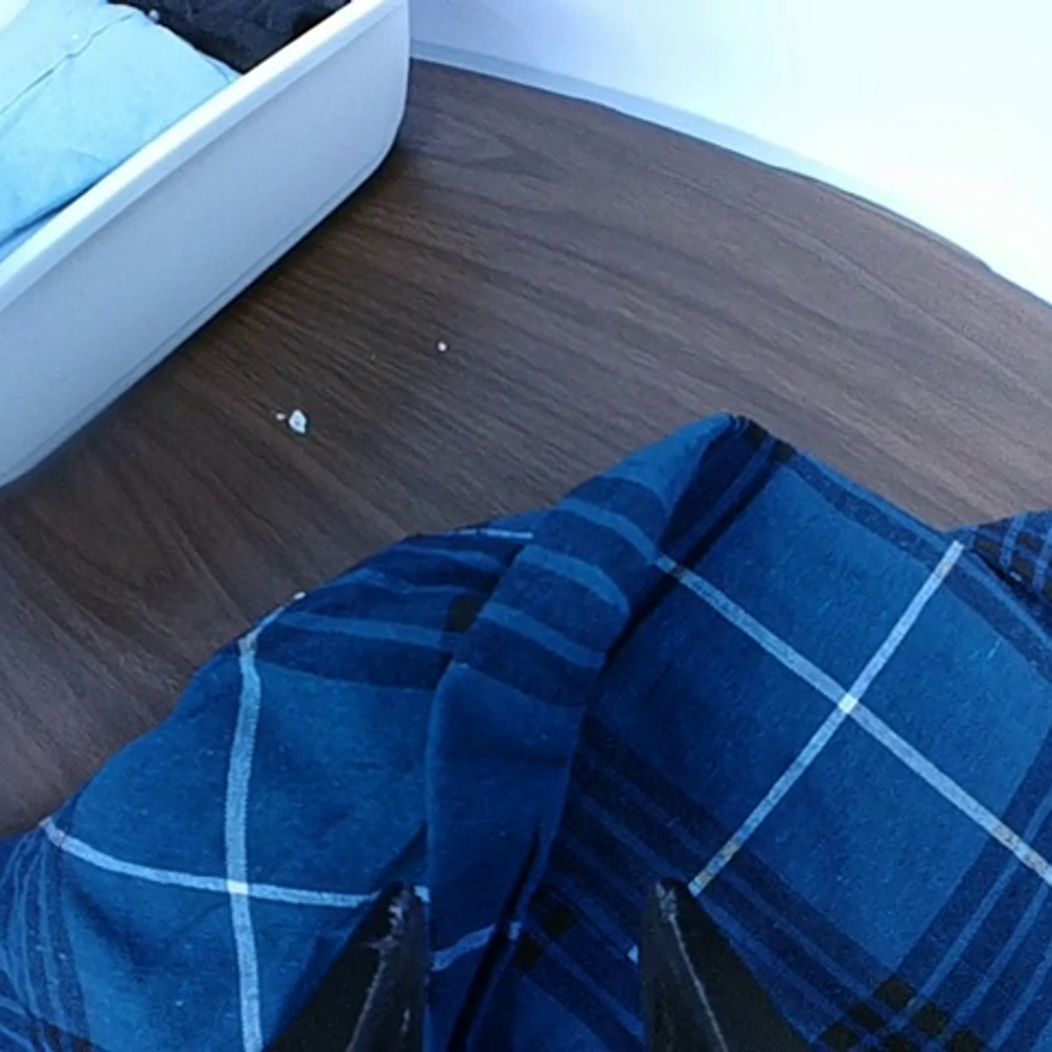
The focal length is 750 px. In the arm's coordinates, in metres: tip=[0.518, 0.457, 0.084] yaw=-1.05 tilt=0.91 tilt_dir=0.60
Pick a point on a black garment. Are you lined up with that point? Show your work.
Black garment: at (239, 33)
Where the gripper would land, going straight down: (562, 909)
Error right in the picture ≈ -0.098 m
Error up in the picture ≈ 0.261 m
Picture right, in the arm's axes = (cos(yaw), sin(yaw)) = (cos(-1.05), sin(-1.05)) = (0.498, -0.867)
Picture up, in the arm's axes = (-sin(yaw), cos(yaw)) = (0.867, 0.498)
Move = error right × picture right + error up × picture up = -0.098 × (0.498, -0.867) + 0.261 × (0.867, 0.498) = (0.177, 0.215) m
Target = tip + move = (0.518, 0.457) + (0.177, 0.215) = (0.695, 0.672) m
Length of the move = √(0.177² + 0.215²) = 0.278 m
Lined up (within 0.02 m)? 0.278 ≥ 0.02, so no
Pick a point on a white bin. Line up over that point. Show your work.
White bin: at (84, 307)
Where the gripper would land, going straight down: (562, 909)
Error right in the picture ≈ -0.119 m
Error up in the picture ≈ 0.138 m
Picture right, in the arm's axes = (cos(yaw), sin(yaw)) = (cos(-1.05), sin(-1.05)) = (0.498, -0.867)
Picture up, in the arm's axes = (-sin(yaw), cos(yaw)) = (0.867, 0.498)
Move = error right × picture right + error up × picture up = -0.119 × (0.498, -0.867) + 0.138 × (0.867, 0.498) = (0.060, 0.172) m
Target = tip + move = (0.518, 0.457) + (0.060, 0.172) = (0.578, 0.629) m
Length of the move = √(0.060² + 0.172²) = 0.182 m
Lined up already (within 0.02 m)? 0.182 ≥ 0.02, so no
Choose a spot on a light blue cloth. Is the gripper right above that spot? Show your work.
Light blue cloth: at (84, 77)
Where the gripper would land, going straight down: (562, 909)
Error right in the picture ≈ -0.179 m
Error up in the picture ≈ 0.278 m
Picture right, in the arm's axes = (cos(yaw), sin(yaw)) = (cos(-1.05), sin(-1.05)) = (0.498, -0.867)
Picture up, in the arm's axes = (-sin(yaw), cos(yaw)) = (0.867, 0.498)
Move = error right × picture right + error up × picture up = -0.179 × (0.498, -0.867) + 0.278 × (0.867, 0.498) = (0.152, 0.294) m
Target = tip + move = (0.518, 0.457) + (0.152, 0.294) = (0.670, 0.751) m
Length of the move = √(0.152² + 0.294²) = 0.331 m
Lined up (within 0.02 m)? 0.331 ≥ 0.02, so no
